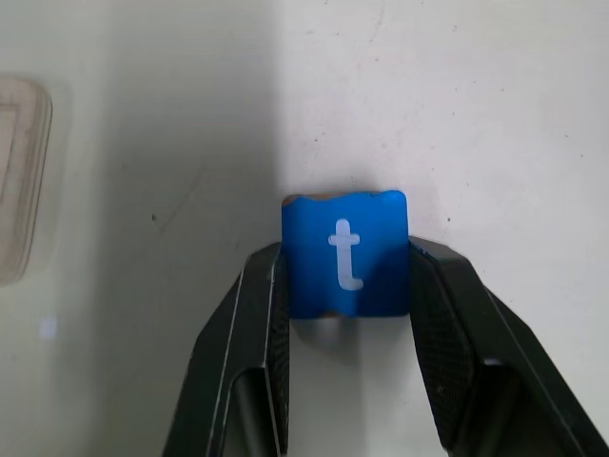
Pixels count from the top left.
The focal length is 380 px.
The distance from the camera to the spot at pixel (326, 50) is 12 centimeters.
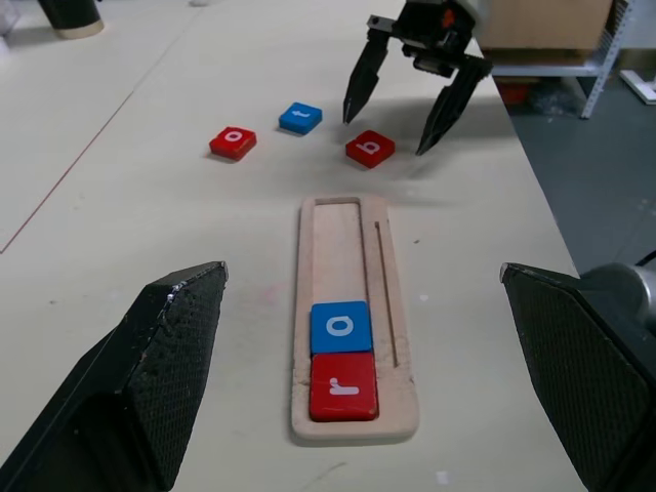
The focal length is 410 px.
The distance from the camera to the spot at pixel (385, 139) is 34 centimeters.
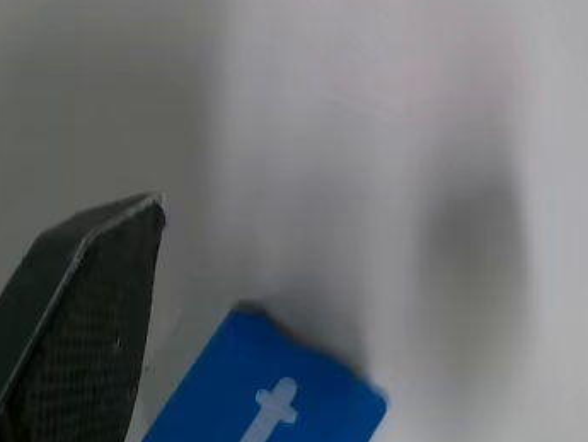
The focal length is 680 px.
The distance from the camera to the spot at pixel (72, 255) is 7 centimeters.
